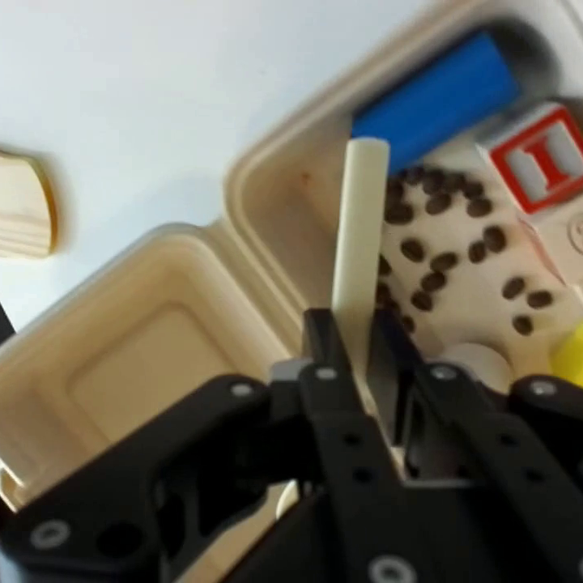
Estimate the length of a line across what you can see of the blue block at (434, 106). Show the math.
Actual span ≈ 2.9 cm
Opposite edges: (413, 72), (453, 137)
Span in pixels = √((453 - 413)² + (137 - 72)²) = 76 px
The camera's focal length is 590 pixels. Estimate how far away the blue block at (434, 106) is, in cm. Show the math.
Distance from the camera = focal length · actual span / span in pixels = 590 · 2.9 / 76 = 22.5 cm
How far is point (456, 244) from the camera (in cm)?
27.7
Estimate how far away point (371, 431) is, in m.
0.100
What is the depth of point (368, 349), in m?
0.164
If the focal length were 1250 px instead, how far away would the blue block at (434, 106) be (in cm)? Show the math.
Distance from the camera = focal length · actual span / span in pixels = 1250 · 2.9 / 76 = 47.7 cm
